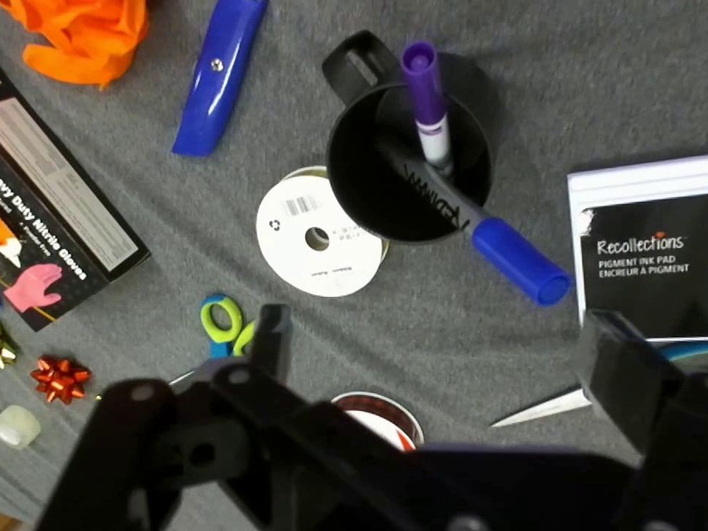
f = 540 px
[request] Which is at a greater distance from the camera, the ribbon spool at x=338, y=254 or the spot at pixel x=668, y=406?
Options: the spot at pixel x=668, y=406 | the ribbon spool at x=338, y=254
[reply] the ribbon spool at x=338, y=254
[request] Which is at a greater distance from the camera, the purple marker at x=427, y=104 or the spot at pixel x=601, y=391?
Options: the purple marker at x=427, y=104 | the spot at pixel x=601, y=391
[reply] the purple marker at x=427, y=104
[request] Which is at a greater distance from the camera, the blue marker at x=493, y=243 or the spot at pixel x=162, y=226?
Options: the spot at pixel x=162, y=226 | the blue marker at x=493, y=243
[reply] the spot at pixel x=162, y=226
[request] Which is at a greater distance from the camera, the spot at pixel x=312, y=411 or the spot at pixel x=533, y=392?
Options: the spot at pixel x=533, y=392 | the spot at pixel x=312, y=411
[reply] the spot at pixel x=533, y=392
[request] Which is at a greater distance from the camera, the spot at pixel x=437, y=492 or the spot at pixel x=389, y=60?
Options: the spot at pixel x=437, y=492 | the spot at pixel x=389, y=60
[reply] the spot at pixel x=389, y=60
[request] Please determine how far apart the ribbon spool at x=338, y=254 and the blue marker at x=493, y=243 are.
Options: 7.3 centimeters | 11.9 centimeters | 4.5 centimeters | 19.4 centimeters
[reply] 19.4 centimeters
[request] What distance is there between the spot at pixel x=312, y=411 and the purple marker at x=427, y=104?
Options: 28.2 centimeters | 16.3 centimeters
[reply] 16.3 centimeters
